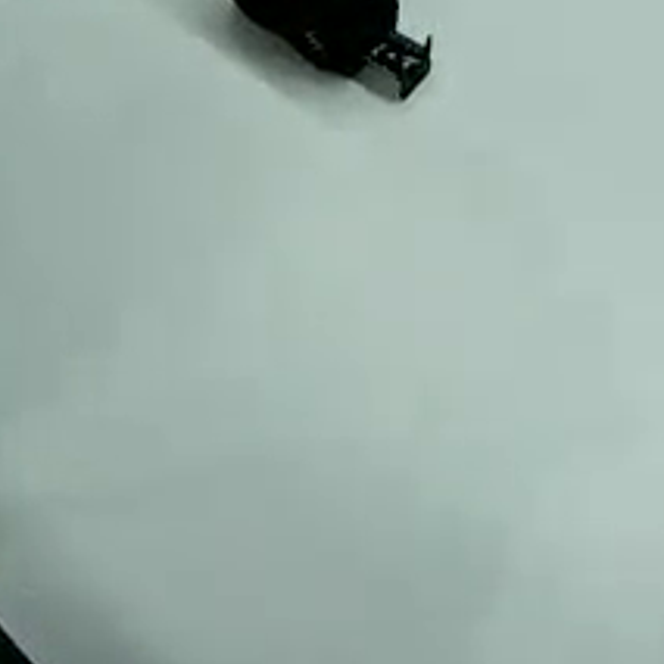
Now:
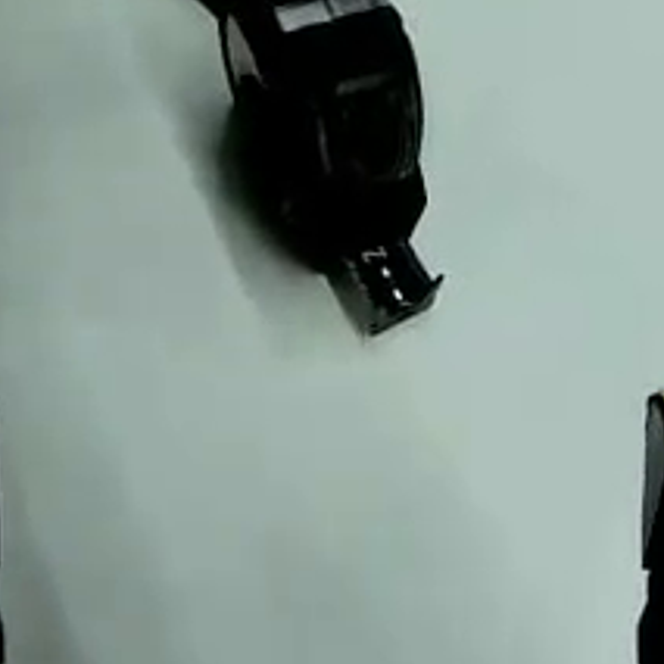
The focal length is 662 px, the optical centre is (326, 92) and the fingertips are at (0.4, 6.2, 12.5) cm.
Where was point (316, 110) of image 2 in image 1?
out of view
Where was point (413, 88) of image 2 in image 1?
out of view
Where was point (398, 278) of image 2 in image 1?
[402, 54]
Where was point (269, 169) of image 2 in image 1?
[287, 22]
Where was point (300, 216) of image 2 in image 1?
[323, 40]
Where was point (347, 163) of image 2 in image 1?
out of view
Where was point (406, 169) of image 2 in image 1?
out of view
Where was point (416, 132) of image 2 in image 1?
out of view
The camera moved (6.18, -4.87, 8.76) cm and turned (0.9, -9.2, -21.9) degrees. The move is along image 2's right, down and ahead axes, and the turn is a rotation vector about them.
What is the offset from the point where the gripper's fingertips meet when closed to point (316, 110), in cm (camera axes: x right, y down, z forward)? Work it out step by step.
Match in image 1: out of view, so can't triangulate
Depth by eye ≈ 17.7 cm
Right of the camera = (x − centre x) × depth / focal length = (316 − 326) × 17.7 / 662 = -0.3 cm
Down from the camera = (y − centre y) × depth / focal length = (110 − 92) × 17.7 / 662 = 0.5 cm
From the fingertips = (right, down, depth) − fingertips = (-0.3, 0.5, 17.7) − (0.4, 6.2, 12.5) = (-0.7, -5.7, 5.2) cm
Between the fingers? no
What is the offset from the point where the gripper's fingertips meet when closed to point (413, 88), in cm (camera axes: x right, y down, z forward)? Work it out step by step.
Match in image 1: out of view, so can't triangulate
Depth by eye ≈ 18.4 cm
Right of the camera = (x − centre x) × depth / focal length = (413 − 326) × 18.4 / 662 = 2.4 cm
Down from the camera = (y − centre y) × depth / focal length = (88 − 92) × 18.4 / 662 = -0.1 cm
From the fingertips = (right, down, depth) − fingertips = (2.4, -0.1, 18.4) − (0.4, 6.2, 12.5) = (2.0, -6.3, 5.9) cm
Between the fingers? no
